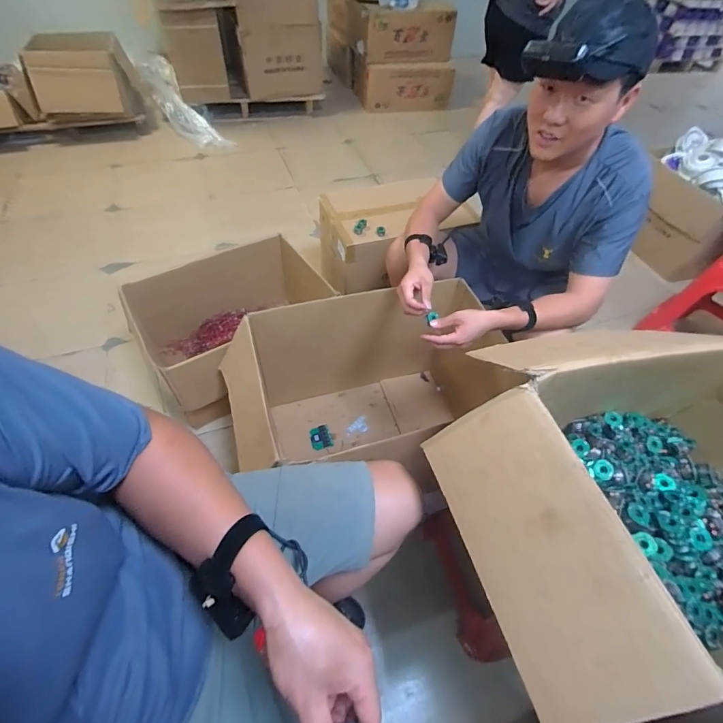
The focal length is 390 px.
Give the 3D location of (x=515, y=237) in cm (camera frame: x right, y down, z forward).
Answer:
(42.9, -34.5, 107.7)

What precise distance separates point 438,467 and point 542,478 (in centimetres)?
13.5

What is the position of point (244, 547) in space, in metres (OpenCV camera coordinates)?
(-0.106, 0.168, 0.349)

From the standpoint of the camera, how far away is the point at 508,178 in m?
1.01

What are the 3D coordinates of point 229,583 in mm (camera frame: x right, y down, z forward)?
(-121, 203, 352)

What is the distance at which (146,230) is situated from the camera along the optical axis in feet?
7.20

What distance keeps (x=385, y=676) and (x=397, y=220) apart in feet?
4.90

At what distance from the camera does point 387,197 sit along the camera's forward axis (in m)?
1.64

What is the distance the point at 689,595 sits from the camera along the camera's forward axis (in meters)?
0.58

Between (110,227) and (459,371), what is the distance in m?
2.12

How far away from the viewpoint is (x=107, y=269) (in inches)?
76.68

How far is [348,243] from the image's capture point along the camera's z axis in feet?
4.66

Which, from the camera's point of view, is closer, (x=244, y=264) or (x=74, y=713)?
(x=74, y=713)

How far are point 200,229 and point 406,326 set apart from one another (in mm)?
1551

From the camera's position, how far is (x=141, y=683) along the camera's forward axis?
0.34m

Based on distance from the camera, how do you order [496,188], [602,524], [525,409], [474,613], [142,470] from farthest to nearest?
[496,188] > [474,613] > [525,409] > [602,524] > [142,470]

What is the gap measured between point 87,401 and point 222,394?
94.7cm

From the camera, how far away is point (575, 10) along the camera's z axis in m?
0.70

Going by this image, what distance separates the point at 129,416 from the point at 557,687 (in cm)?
51.2

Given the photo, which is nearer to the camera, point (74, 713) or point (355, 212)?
point (74, 713)

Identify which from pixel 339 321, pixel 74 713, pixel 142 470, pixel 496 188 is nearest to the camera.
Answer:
pixel 74 713

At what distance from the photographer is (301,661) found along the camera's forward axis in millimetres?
308

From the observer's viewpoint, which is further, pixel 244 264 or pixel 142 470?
pixel 244 264
